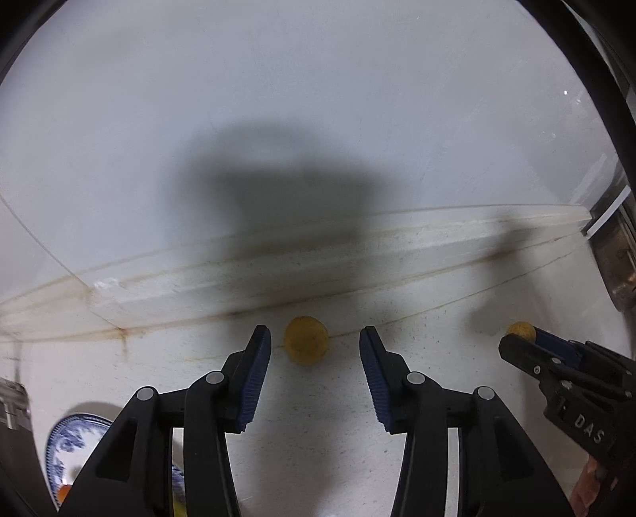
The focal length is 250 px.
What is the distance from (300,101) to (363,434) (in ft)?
0.558

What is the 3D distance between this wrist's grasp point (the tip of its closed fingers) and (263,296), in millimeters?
40

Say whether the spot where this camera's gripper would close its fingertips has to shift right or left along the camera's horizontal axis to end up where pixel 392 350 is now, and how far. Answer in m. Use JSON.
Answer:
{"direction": "right", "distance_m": 0.052}

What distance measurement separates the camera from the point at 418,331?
0.160 m

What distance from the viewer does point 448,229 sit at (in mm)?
148

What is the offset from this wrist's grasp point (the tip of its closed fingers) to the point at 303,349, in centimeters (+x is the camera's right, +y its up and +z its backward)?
(-0.6, -1.0, -0.1)

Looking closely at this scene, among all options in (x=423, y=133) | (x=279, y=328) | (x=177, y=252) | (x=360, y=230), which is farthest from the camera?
(x=279, y=328)

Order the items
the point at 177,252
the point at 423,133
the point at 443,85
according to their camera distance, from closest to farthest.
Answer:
the point at 443,85, the point at 423,133, the point at 177,252

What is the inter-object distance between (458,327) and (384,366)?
114 millimetres

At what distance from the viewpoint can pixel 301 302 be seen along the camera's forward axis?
165 mm

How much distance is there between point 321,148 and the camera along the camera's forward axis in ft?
0.276

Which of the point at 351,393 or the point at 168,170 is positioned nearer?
the point at 168,170

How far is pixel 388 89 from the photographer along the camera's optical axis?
0.213 ft

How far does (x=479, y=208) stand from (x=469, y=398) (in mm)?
135

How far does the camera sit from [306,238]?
12.8 cm

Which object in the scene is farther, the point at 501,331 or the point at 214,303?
the point at 501,331

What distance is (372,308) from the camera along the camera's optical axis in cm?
16.7

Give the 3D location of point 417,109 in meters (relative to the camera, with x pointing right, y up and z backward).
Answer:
(0.040, 0.062, -0.073)

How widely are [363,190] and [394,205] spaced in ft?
0.084

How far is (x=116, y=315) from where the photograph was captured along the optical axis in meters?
0.124

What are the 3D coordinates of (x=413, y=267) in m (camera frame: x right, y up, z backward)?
(0.070, 0.002, -0.164)

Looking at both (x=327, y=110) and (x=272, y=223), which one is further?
(x=272, y=223)

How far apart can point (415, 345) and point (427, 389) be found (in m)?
0.091

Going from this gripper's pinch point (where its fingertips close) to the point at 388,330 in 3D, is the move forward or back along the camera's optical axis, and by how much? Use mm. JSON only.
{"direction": "forward", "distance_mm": 30}

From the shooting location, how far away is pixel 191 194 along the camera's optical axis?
0.086m

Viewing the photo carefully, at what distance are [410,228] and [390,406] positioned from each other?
0.106 metres

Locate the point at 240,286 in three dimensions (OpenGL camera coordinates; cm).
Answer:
(-4.2, -0.9, -13.2)
